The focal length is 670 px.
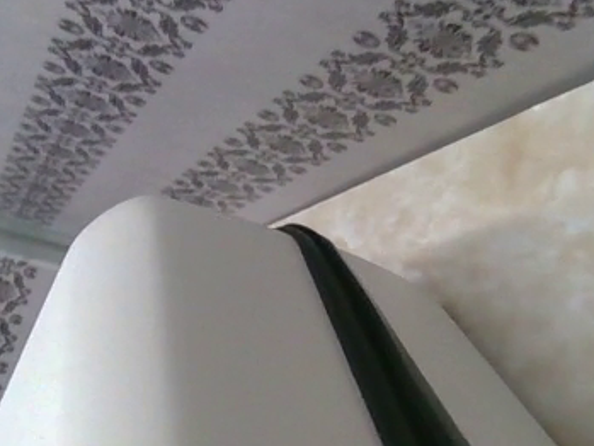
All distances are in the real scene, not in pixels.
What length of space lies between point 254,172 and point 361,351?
0.37 metres

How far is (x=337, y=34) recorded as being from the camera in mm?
362

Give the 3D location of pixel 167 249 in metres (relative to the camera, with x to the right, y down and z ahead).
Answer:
(-0.041, 0.009, 0.218)

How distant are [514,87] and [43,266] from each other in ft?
2.18

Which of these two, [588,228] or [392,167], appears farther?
[392,167]

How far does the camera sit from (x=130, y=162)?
594 millimetres

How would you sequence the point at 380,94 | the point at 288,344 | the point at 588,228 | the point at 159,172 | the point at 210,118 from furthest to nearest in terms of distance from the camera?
1. the point at 159,172
2. the point at 210,118
3. the point at 380,94
4. the point at 588,228
5. the point at 288,344

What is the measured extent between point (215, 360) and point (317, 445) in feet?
0.12

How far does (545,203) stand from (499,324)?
0.221 feet

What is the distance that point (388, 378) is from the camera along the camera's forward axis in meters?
0.19

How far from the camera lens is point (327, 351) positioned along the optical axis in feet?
0.66

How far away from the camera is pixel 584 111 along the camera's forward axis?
1.104 ft

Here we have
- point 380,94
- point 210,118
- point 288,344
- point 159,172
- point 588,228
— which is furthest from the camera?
point 159,172

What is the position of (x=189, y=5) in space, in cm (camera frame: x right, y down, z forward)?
(-5.7, -11.5, 36.7)

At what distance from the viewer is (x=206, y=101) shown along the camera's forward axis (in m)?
0.46

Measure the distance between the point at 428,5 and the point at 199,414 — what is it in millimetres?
239

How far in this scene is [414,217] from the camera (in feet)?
1.46

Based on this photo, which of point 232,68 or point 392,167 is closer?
point 232,68

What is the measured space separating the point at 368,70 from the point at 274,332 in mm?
228

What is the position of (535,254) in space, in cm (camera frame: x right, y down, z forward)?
(12.2, 1.6, 33.6)

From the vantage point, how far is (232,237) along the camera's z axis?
9.50 inches

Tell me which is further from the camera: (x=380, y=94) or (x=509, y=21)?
(x=380, y=94)

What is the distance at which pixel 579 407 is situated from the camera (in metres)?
0.28
